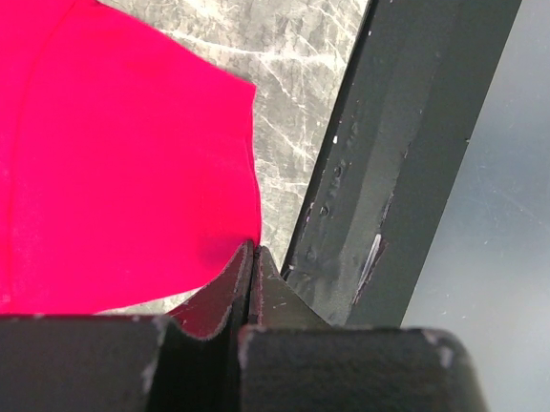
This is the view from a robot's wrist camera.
Q1. Between pixel (98, 97) and pixel (315, 133), how far is it, in m?
A1. 0.147

Q2. am i right that pixel (451, 212) is further from camera than pixel (315, 133)
(yes/no)
A2. yes

Q3. Which one is closer up, pixel (19, 366) or pixel (10, 61)?
A3. pixel (19, 366)

